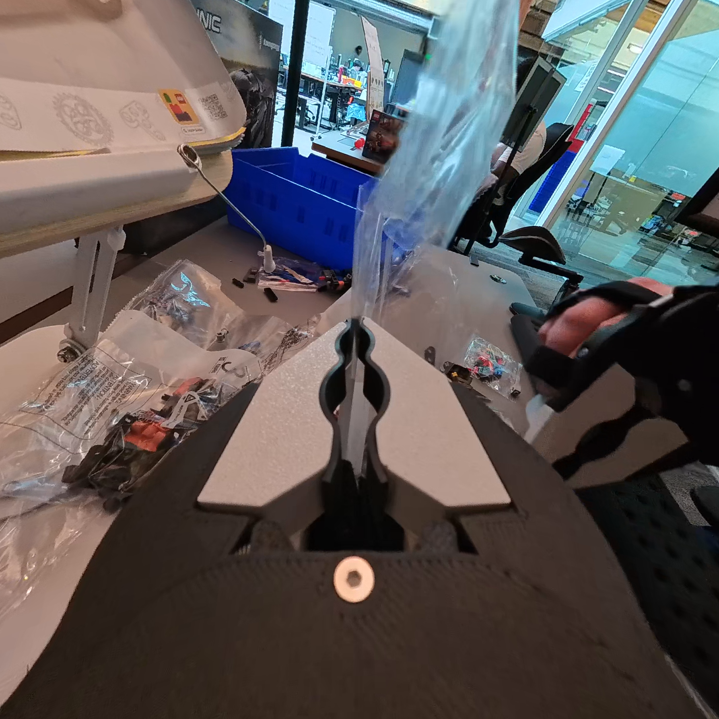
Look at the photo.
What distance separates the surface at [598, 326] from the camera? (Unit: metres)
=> approximately 0.206 metres
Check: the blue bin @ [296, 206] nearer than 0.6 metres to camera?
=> yes
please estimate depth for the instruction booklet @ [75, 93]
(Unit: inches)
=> approximately 5.0 inches
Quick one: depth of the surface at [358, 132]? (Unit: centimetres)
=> approximately 207.8 centimetres
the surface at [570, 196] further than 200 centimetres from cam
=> yes
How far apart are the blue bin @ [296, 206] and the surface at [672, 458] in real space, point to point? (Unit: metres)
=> approximately 0.463 metres
